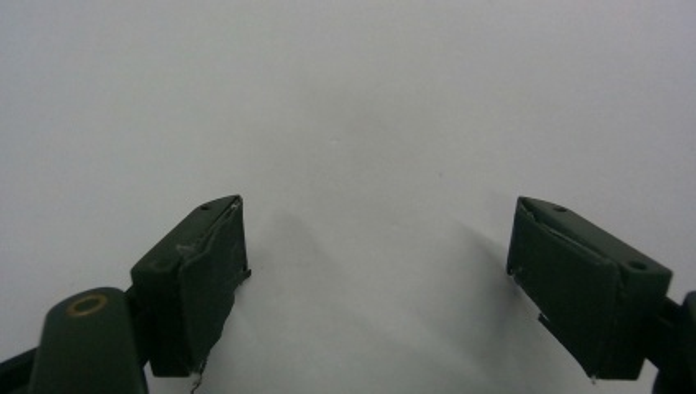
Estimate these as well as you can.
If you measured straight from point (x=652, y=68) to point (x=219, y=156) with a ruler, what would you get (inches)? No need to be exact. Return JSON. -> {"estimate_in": 7}
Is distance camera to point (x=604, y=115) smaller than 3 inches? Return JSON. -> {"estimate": false}
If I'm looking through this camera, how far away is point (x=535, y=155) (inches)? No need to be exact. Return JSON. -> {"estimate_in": 5}
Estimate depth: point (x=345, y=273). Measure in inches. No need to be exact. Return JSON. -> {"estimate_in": 4}
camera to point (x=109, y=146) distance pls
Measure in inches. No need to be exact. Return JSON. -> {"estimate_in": 5}
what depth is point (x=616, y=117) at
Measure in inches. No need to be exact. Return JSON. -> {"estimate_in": 6}
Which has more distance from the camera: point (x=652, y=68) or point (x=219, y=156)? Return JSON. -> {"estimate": "point (x=652, y=68)"}
